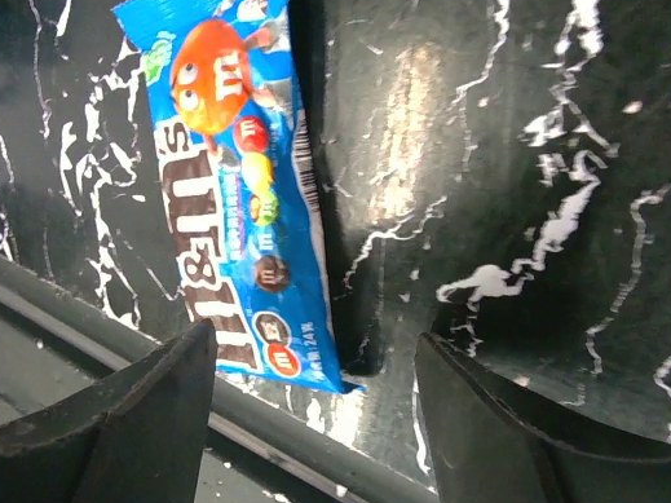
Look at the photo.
camera range to the point at 189,451: 11.5cm
d(the point at 189,451, the point at 572,100): 11.9cm
the point at 179,225 camera depth: 16.4cm
larger camera distance the point at 29,102 or the point at 469,477: the point at 29,102
more distant of the point at 572,100 / the point at 349,449: the point at 349,449
